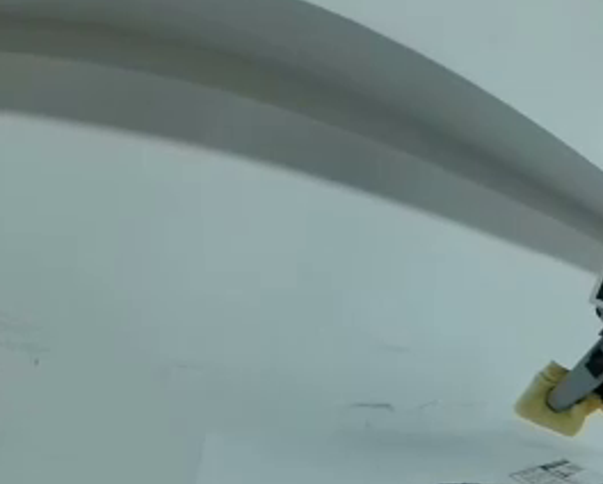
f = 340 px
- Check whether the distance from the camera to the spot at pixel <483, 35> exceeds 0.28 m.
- Yes
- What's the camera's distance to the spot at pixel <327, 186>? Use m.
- Roughly 0.562 m from the viewpoint.
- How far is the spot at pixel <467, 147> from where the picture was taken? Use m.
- 0.624 m from the camera.
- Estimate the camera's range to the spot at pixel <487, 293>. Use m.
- It's 0.589 m away.
